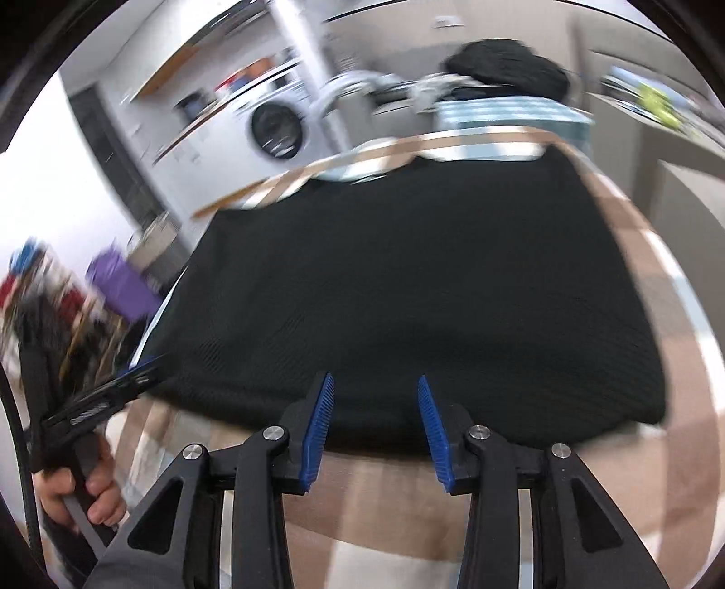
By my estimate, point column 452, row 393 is 0.146 m from the camera.
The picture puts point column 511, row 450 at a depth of 0.066 m.
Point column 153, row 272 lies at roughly 1.389 m from the camera.
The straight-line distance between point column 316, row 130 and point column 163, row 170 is 2.280 m.
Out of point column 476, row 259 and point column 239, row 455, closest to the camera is point column 239, row 455.
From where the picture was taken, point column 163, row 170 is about 2.372 m away.
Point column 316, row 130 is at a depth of 1.819 m.
